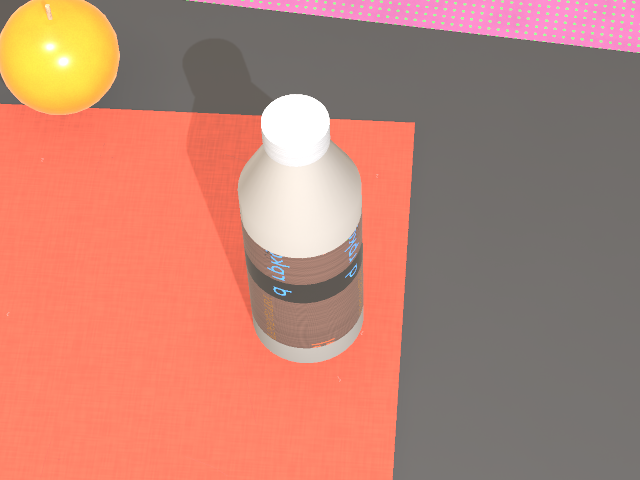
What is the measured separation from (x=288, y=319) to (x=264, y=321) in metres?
0.020

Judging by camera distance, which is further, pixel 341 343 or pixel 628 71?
pixel 628 71

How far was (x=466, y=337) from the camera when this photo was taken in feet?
2.971

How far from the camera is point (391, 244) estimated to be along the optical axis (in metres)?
0.936

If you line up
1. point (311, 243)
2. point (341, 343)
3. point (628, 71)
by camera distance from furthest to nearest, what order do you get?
point (628, 71) > point (341, 343) > point (311, 243)

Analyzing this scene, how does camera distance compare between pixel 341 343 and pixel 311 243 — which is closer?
pixel 311 243

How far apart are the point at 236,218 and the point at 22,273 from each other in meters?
0.116

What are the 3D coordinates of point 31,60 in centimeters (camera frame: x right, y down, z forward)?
(-15.2, -9.5, 94.3)

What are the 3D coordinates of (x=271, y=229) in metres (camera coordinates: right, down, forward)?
(-0.022, -0.005, 0.804)

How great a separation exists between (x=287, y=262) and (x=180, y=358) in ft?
0.360

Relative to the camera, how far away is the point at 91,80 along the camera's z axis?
0.954m

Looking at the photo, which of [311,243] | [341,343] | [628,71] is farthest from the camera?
[628,71]

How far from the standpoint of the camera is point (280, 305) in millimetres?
856

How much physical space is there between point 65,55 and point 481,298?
9.96 inches

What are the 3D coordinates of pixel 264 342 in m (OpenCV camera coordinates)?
(-0.028, 0.052, 0.901)

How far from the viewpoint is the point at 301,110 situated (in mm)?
780

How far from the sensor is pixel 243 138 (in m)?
0.977

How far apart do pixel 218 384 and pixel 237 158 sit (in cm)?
14.0

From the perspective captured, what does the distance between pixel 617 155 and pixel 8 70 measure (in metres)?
0.330

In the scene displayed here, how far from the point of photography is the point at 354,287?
0.863 m

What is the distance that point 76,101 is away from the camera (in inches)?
37.73

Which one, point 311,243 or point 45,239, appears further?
point 45,239

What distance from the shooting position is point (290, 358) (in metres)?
0.896
